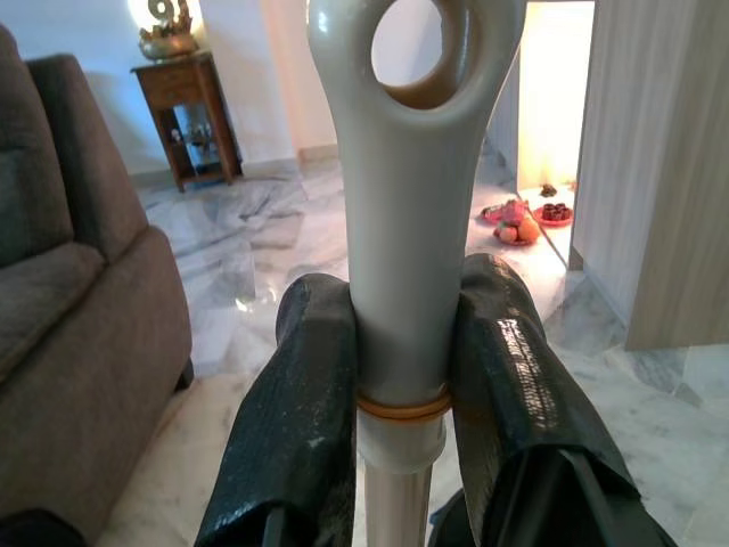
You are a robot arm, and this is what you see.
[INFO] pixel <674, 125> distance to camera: 914 millimetres
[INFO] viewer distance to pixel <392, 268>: 76 millimetres
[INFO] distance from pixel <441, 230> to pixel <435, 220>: 2 millimetres
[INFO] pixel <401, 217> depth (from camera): 71 millimetres
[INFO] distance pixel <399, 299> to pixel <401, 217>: 15 millimetres
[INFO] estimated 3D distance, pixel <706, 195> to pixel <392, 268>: 1144 millimetres
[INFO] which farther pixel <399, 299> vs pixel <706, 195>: Pixel <706, 195>
